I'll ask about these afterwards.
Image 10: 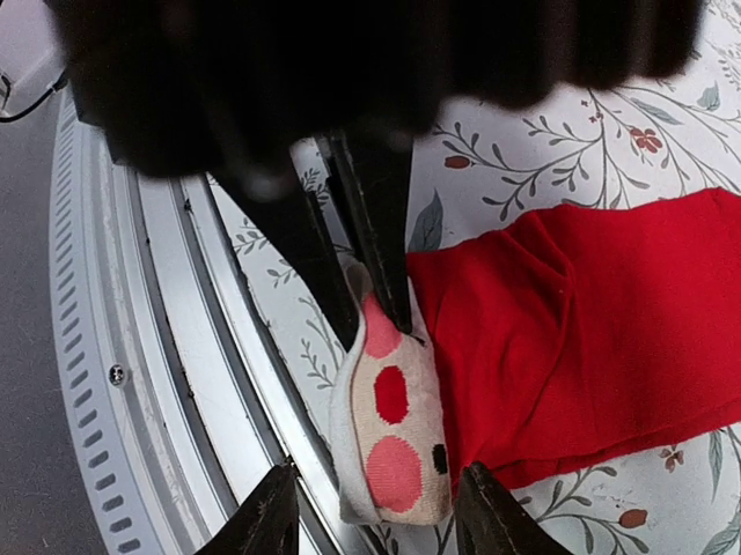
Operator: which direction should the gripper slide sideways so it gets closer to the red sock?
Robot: right
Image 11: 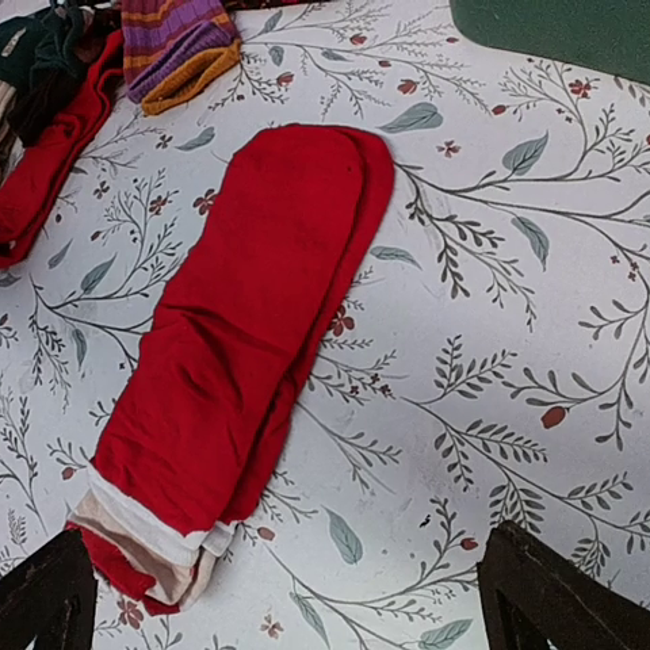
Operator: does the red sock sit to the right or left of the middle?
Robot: left
